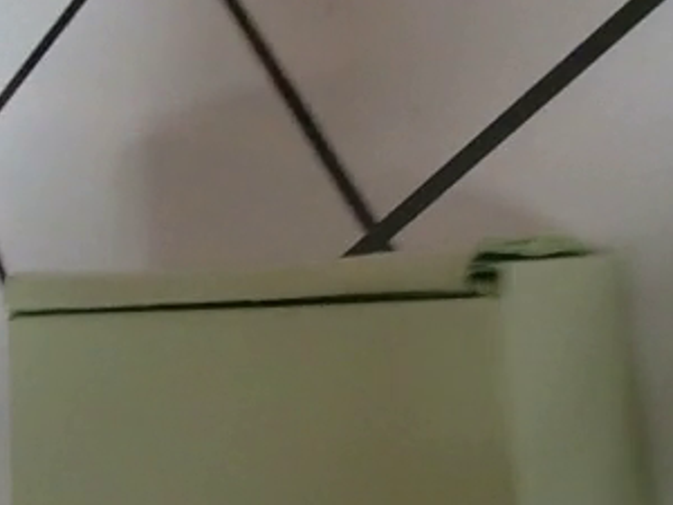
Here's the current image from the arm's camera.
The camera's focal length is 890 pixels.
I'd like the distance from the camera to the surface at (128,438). ~14.8 cm
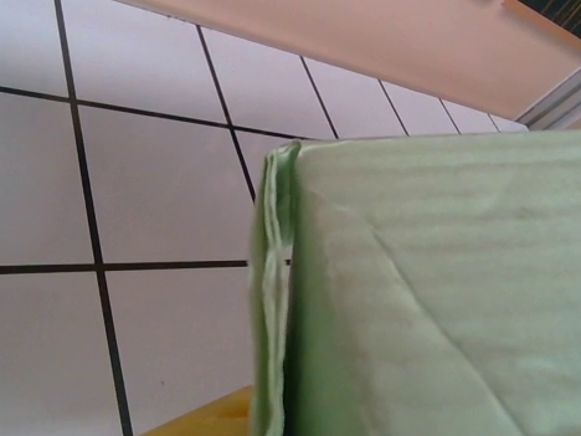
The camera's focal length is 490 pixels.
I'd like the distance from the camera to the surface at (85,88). ~27.2 cm
